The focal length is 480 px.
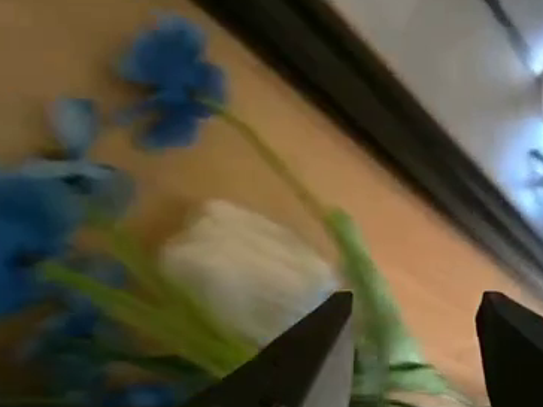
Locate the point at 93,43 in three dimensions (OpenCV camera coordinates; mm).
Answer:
(-40, -36, 121)

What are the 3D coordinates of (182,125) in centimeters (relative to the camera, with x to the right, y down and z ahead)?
(-2.2, -2.0, 13.2)

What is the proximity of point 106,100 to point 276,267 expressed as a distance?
0.198 ft

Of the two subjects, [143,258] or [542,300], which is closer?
[143,258]

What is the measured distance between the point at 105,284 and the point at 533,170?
6.875 ft

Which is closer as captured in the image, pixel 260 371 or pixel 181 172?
pixel 260 371

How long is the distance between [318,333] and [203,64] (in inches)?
3.29

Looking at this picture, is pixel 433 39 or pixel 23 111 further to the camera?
pixel 433 39

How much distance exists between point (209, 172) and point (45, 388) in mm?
63

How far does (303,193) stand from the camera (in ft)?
0.500

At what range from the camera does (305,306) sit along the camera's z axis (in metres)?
0.140

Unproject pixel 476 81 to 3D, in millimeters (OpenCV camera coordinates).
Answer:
(718, -433, 1619)

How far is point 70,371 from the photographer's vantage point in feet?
0.379

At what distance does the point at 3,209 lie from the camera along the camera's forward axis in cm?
11.1

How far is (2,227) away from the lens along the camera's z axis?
111mm

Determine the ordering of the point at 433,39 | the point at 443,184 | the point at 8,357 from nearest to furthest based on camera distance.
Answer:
the point at 8,357
the point at 443,184
the point at 433,39

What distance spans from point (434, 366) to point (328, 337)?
0.129 metres

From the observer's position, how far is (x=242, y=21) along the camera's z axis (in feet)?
0.449

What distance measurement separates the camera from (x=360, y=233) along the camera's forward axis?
16.4 centimetres

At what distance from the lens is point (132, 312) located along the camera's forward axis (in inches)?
4.75

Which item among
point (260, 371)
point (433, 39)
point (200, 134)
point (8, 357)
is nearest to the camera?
point (260, 371)

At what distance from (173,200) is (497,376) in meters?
0.088

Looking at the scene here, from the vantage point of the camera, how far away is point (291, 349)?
0.075 m
